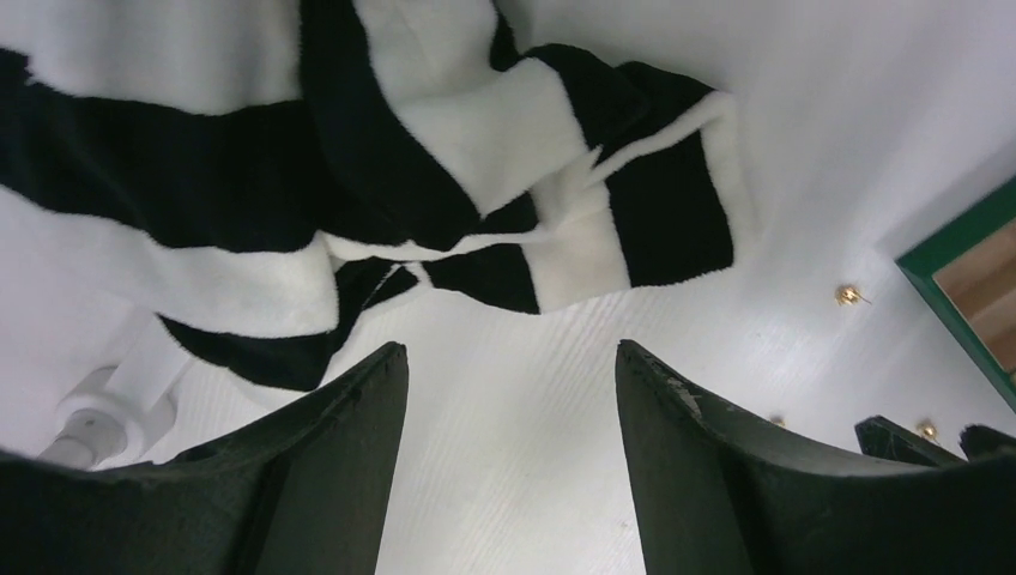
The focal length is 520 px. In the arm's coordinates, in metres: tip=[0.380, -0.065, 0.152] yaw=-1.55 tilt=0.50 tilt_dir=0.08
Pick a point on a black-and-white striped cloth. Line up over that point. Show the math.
Black-and-white striped cloth: pixel (286, 161)
Where the gripper would land: (519, 224)
Gap right in the image: about -0.083 m
Gap up in the image: about 0.046 m
Image right, in the arm's axes = (cos(yaw), sin(yaw)) = (cos(-1.55), sin(-1.55)) = (0.021, -1.000)
Image up, in the arm's axes = (-sin(yaw), cos(yaw)) = (1.000, 0.021)
Move = gap right * image right + gap up * image up = -0.083 * (0.021, -1.000) + 0.046 * (1.000, 0.021) = (0.044, 0.084) m
Goal = tip + move = (0.380, -0.065) + (0.044, 0.084) = (0.424, 0.019) m
Length of the move = sqrt(0.044^2 + 0.084^2) = 0.095 m
Lined up before the move (within 0.02 m)? 0.095 >= 0.02, so no
